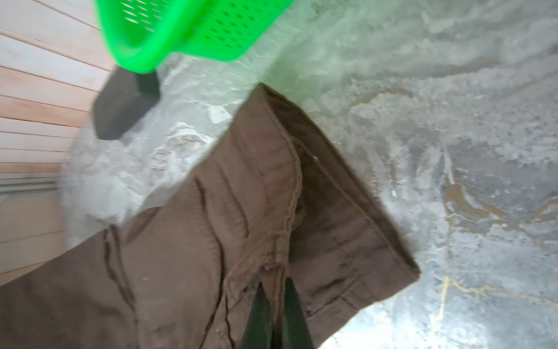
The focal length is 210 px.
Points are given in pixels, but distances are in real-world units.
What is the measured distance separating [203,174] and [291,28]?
0.488ft

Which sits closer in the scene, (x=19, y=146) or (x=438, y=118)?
(x=438, y=118)

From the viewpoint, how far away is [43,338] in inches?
12.28

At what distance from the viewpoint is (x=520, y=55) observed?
116 millimetres

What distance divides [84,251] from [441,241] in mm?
497

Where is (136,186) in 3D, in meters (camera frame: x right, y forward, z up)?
(-0.234, 0.343, -0.018)

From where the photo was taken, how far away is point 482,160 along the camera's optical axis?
12.7 cm

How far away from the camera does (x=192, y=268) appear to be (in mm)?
220

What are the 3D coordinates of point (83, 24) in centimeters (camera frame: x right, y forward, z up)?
(-30.9, 32.3, 22.3)

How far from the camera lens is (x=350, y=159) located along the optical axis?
164 millimetres

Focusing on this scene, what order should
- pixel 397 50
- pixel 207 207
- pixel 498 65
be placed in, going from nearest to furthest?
pixel 498 65 < pixel 397 50 < pixel 207 207

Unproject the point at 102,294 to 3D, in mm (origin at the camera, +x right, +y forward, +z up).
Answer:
(-299, 357, -190)

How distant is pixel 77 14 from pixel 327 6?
38.5 centimetres

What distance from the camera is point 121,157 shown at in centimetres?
36.7

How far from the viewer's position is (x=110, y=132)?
1.092ft

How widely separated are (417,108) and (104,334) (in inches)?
19.94

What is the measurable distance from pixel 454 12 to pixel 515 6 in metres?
0.026

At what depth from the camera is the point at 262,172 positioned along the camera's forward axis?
6.52 inches

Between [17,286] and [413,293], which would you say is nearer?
[413,293]

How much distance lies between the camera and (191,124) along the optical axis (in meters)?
0.261

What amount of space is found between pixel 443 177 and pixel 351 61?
9.6 cm

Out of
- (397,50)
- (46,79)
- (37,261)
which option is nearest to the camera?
(397,50)

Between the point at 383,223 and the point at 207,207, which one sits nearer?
the point at 383,223
